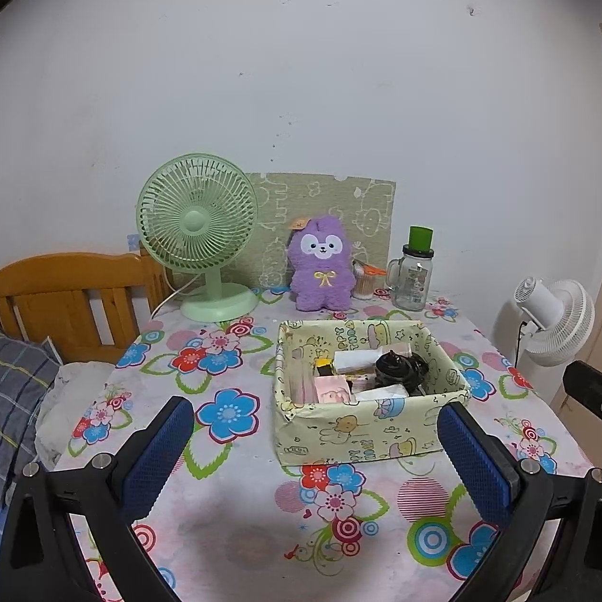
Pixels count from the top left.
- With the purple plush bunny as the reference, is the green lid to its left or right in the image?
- right
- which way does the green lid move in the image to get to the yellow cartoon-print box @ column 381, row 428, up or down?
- down
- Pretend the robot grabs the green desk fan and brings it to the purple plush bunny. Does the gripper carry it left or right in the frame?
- right
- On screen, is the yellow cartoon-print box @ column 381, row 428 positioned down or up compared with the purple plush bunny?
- down
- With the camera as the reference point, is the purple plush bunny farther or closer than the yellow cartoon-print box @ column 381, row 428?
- farther
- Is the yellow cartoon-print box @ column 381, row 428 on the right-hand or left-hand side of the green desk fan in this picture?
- right
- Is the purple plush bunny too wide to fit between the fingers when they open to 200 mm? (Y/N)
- N
